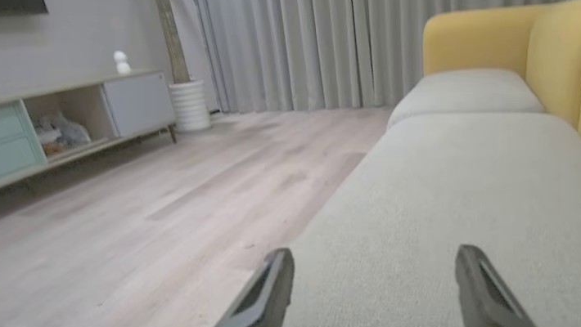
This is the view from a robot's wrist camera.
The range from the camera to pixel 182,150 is 281.9cm.
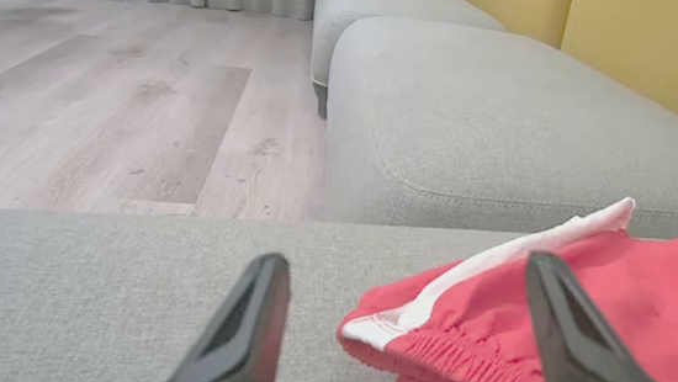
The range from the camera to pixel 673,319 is 27.0cm.
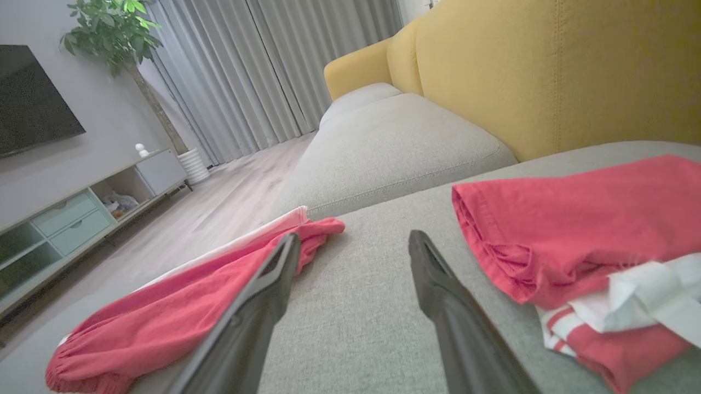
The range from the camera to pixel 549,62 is 42.0cm.
